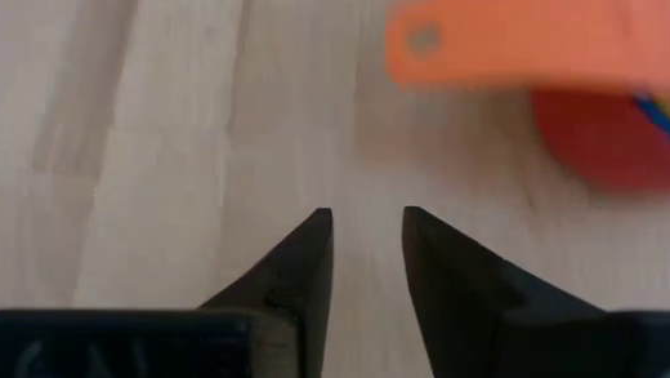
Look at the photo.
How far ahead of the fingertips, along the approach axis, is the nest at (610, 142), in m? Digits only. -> 0.025
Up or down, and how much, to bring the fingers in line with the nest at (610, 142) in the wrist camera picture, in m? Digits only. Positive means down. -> -0.014
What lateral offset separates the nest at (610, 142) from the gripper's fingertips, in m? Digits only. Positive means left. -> -0.077
